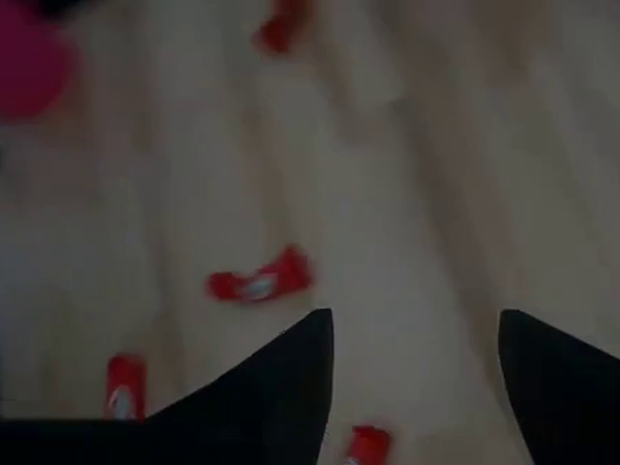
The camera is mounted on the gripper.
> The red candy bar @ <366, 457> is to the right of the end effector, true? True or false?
False.
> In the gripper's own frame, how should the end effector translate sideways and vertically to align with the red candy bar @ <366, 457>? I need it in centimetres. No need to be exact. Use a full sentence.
In the gripper frame, pointing the fingers straight at the red candy bar @ <366, 457> calls for a shift of 2 cm left and 19 cm down.
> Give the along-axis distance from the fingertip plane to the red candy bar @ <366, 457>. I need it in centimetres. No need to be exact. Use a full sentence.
Moving straight along its axis, the tool tip reaches the level of the red candy bar @ <366, 457> after 15 cm.
